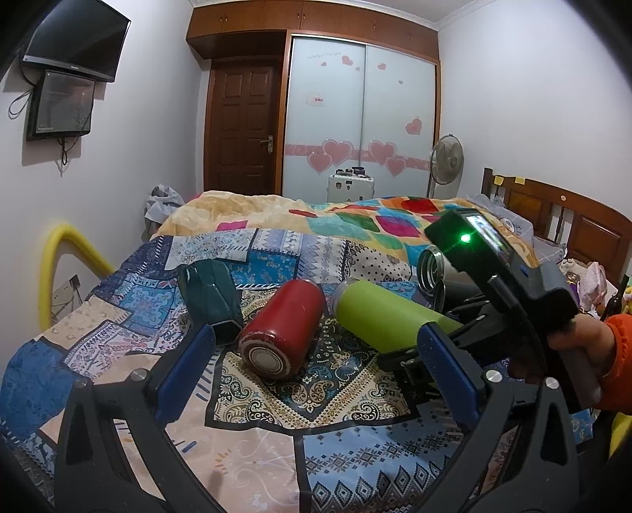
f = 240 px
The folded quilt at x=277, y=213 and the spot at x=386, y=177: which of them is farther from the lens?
the spot at x=386, y=177

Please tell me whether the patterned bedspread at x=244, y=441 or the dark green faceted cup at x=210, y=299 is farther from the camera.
the dark green faceted cup

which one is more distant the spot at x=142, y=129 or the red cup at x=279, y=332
the spot at x=142, y=129

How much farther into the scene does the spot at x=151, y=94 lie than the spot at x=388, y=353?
1024mm

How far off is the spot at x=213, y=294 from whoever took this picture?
241mm

